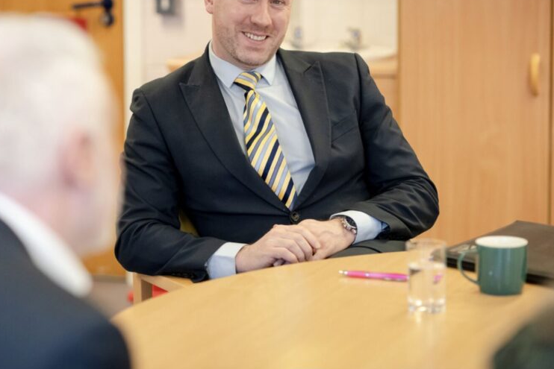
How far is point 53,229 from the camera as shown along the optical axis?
1.06 metres

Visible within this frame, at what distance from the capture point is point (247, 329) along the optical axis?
1567 millimetres

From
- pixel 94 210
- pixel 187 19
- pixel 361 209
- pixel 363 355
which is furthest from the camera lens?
pixel 187 19

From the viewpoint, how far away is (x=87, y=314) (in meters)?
0.94

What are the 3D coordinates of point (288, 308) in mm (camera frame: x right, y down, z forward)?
(20, 212, 1677)

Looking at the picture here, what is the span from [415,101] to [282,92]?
102 centimetres

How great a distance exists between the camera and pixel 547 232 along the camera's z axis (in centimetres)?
206

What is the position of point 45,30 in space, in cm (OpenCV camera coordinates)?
(-26, -17, 109)

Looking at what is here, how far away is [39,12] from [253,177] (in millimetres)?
2295

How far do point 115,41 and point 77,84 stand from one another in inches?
132

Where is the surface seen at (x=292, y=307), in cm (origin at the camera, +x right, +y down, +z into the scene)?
(3, 21, 169)

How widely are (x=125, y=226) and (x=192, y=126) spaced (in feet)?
1.04

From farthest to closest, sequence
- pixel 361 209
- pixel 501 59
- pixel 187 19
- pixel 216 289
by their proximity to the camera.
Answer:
pixel 187 19 → pixel 501 59 → pixel 361 209 → pixel 216 289

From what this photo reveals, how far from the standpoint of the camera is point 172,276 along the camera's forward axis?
2.25 m

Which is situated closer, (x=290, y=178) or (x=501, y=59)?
(x=290, y=178)

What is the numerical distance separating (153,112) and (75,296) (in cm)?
153

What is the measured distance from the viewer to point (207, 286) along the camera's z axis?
5.91ft

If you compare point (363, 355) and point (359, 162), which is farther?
point (359, 162)

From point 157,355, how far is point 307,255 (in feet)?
2.63

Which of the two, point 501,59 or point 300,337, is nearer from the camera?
point 300,337

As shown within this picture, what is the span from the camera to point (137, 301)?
7.63 feet

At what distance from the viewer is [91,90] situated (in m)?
1.07

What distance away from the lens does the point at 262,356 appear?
1.45 metres
